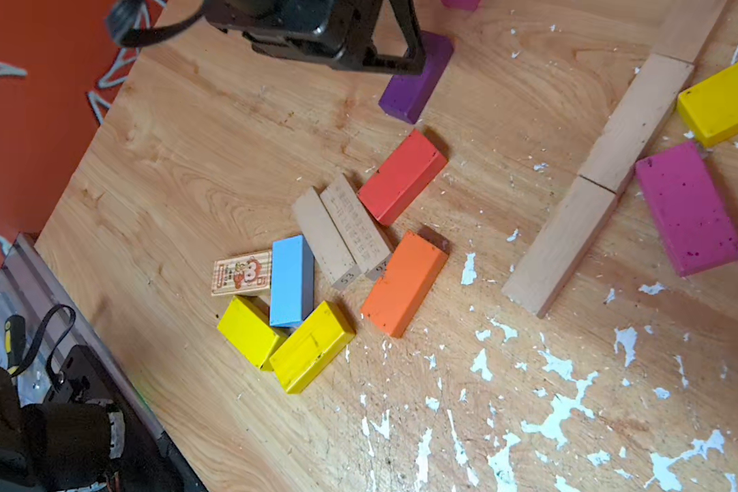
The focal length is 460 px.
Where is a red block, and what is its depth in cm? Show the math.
Pixel: (415, 162)
Opposite edges: (369, 212), (432, 144)
Span in pixels = sqrt((432 - 369)**2 + (212 - 144)**2) = 93 px
True span ~ 6.0 cm
Depth = focal length * true span / span in pixels = 460 * 6.0 / 93 = 29.7 cm
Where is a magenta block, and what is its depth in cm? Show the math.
Pixel: (698, 233)
Opposite edges: (665, 150), (712, 267)
Span in pixels = sqrt((712 - 665)**2 + (267 - 150)**2) = 126 px
True span ~ 6.2 cm
Depth = focal length * true span / span in pixels = 460 * 6.2 / 126 = 22.6 cm
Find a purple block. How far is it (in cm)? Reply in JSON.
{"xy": [406, 93], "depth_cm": 32.9}
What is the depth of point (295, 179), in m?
0.373
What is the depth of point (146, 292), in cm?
42.2
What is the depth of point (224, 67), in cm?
44.8
